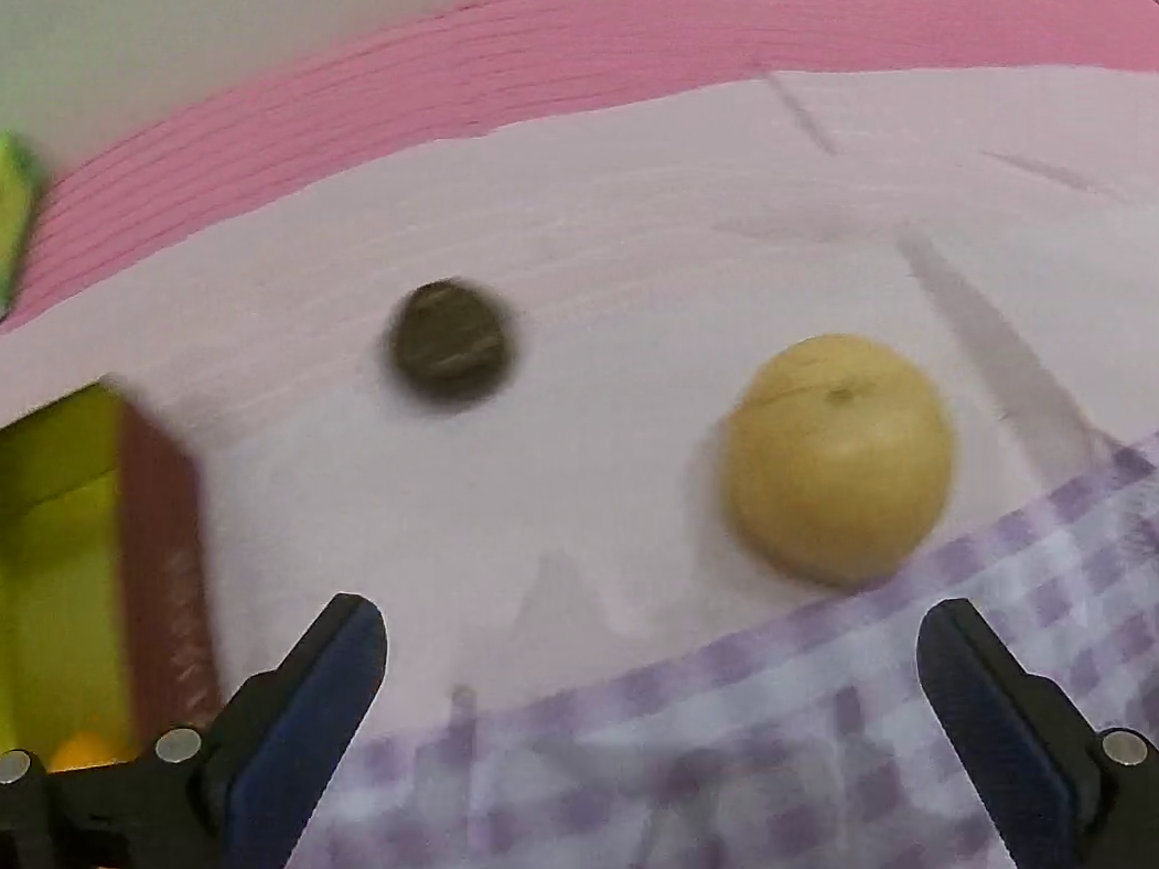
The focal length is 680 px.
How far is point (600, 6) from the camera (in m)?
0.34
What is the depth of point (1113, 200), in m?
0.26
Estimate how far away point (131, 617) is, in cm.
13.2
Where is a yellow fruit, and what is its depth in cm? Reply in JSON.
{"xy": [839, 436], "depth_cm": 15.4}
